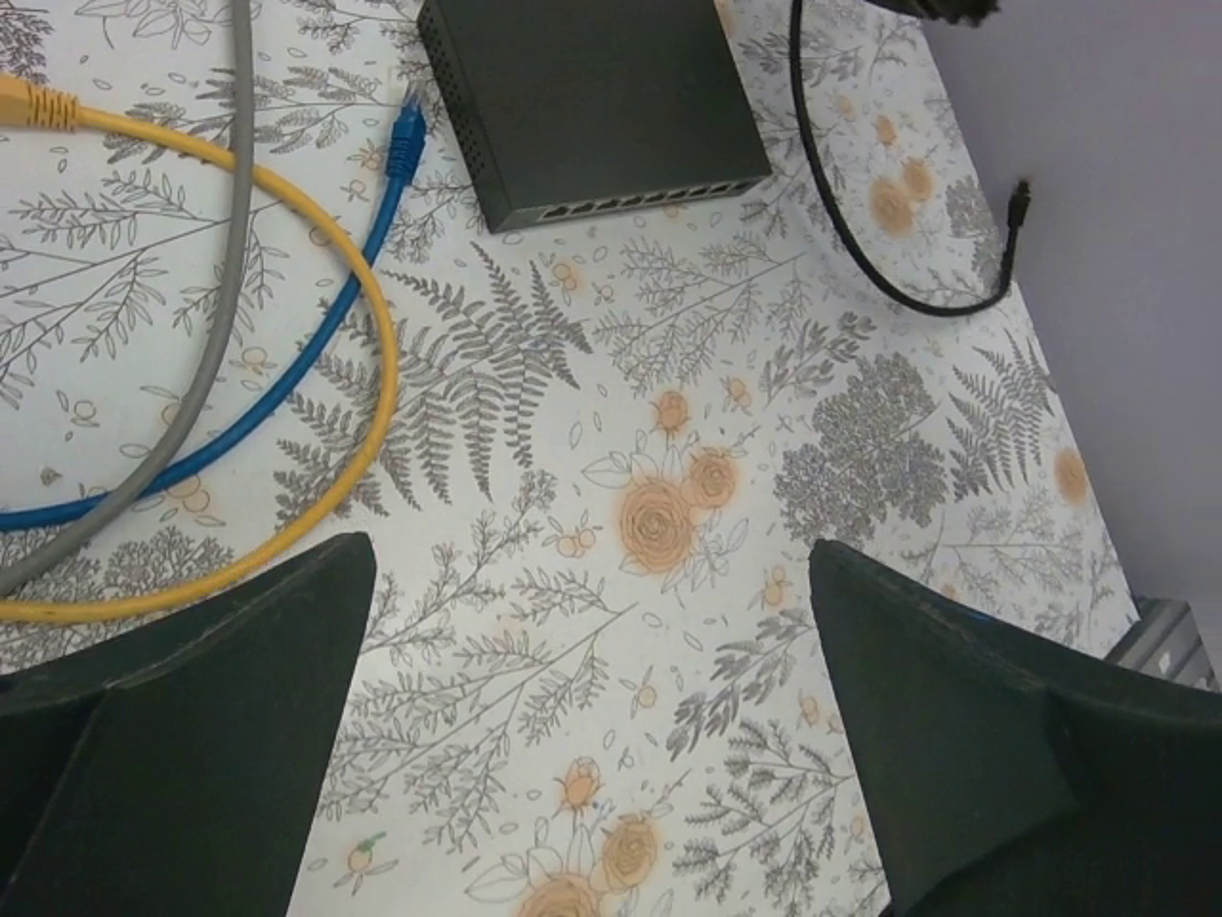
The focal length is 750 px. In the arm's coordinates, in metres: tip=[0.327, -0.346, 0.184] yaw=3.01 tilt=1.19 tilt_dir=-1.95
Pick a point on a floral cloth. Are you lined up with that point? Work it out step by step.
Floral cloth: at (659, 400)
Going straight down, the gripper lands at: (372, 599)
Offset right in the picture ≈ 0.128 m
Offset up in the picture ≈ 0.100 m
Picture right, in the arm's axes = (cos(yaw), sin(yaw)) = (cos(3.01), sin(3.01)) = (-0.991, 0.131)
Picture up, in the arm's axes = (-sin(yaw), cos(yaw)) = (-0.131, -0.991)
Move = offset right × picture right + offset up × picture up = 0.128 × (-0.991, 0.131) + 0.100 × (-0.131, -0.991) = (-0.140, -0.082) m
Goal = tip + move = (0.327, -0.346) + (-0.140, -0.082) = (0.187, -0.428) m
Distance to move = √((-0.140)² + (-0.082)²) = 0.162 m
Lined up (within 0.02 m)? 0.162 ≥ 0.02, so no
